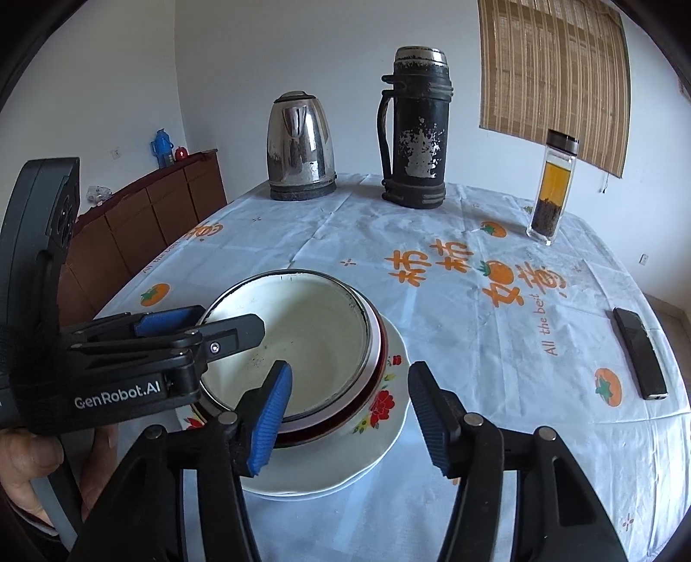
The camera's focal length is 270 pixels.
[INFO] nearest to cam (the black thermos at pixel (417, 130)|the dark red-rimmed plate at pixel (380, 359)): The dark red-rimmed plate
[INFO] est. distance the brown cabinet at pixel (143, 229) to the black thermos at pixel (417, 130): 1.97 meters
[INFO] the brown cabinet at pixel (143, 229) observed depth: 1.47 meters
[INFO] measured depth of the steel kettle at pixel (300, 147): 0.49 meters
[INFO] 3D dist the dark red-rimmed plate at pixel (380, 359) to point (186, 365): 0.10 meters
[INFO] estimated depth of point (256, 97): 1.52 meters
[INFO] camera range to point (308, 513): 0.13 meters
